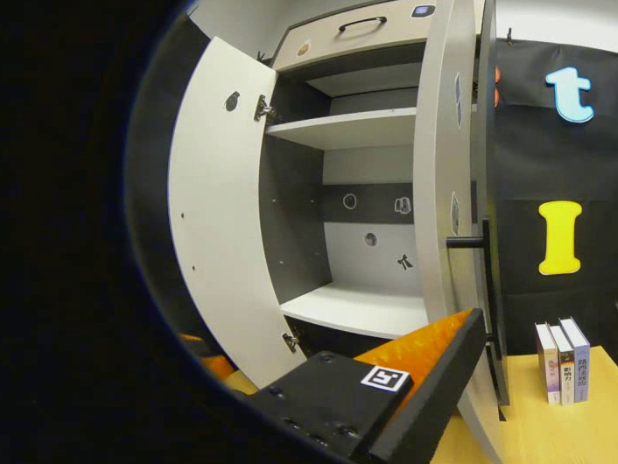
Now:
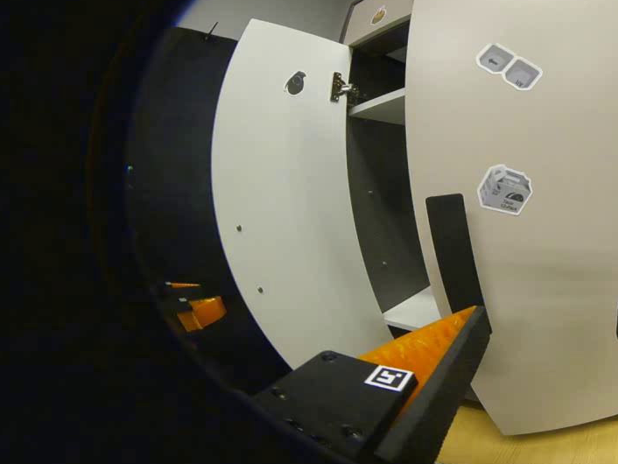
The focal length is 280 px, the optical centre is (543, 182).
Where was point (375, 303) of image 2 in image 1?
[274, 295]
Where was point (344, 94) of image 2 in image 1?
[264, 114]
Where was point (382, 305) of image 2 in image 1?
[280, 298]
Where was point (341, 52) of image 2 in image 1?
[269, 76]
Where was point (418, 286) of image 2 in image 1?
[309, 286]
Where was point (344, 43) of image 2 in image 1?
[273, 67]
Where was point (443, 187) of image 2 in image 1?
moved
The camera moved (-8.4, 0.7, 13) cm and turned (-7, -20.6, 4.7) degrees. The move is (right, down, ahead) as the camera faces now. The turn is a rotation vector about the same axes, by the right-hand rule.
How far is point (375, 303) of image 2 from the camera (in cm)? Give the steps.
Same point in image 1: (274, 295)
Lens distortion: too large to triangulate
Estimated depth ≈ 40.7 cm
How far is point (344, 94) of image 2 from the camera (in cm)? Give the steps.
Same point in image 1: (264, 114)
Lens distortion: too large to triangulate
Estimated depth ≈ 38.4 cm
